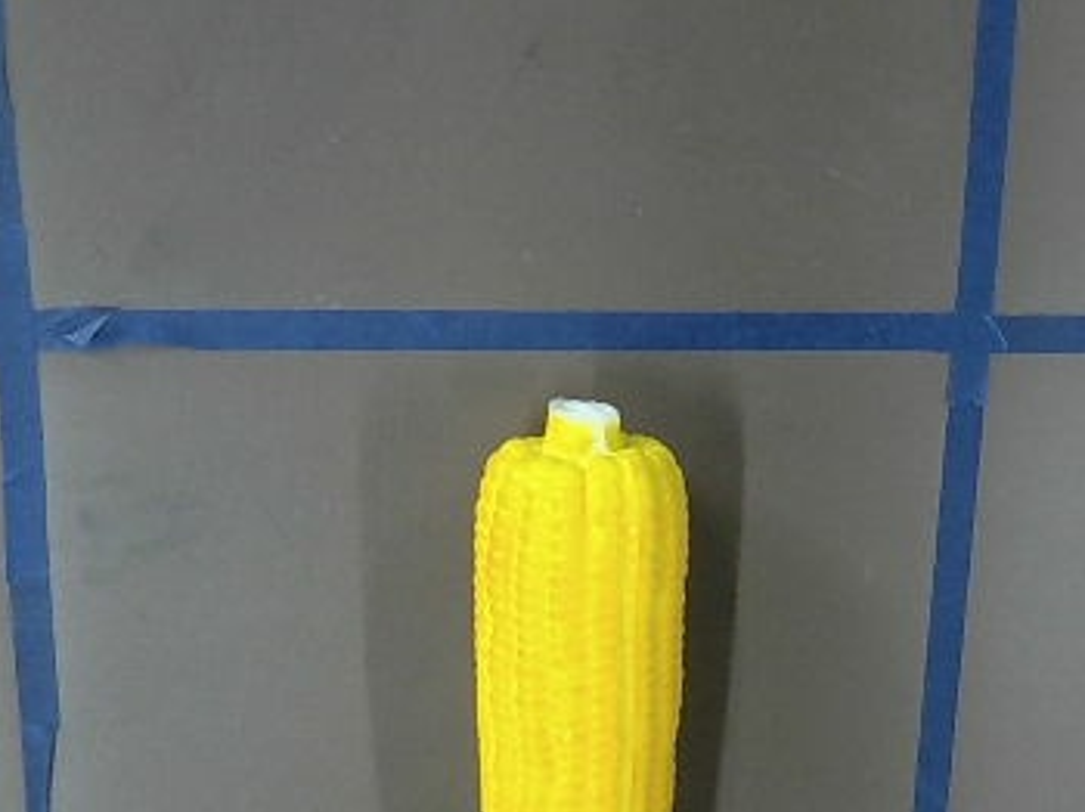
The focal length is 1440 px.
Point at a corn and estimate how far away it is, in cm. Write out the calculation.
Position in the image: (581, 512)
Edges: (482, 754), (674, 754)
Size in pixels = 674 - 482 = 192 px
Actual size ~ 4.6 cm
Depth = focal length * actual size / size in pixels = 1440 * 4.6 / 192 = 34.5 cm
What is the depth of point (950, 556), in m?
0.38
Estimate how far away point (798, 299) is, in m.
0.36
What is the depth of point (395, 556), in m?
0.37
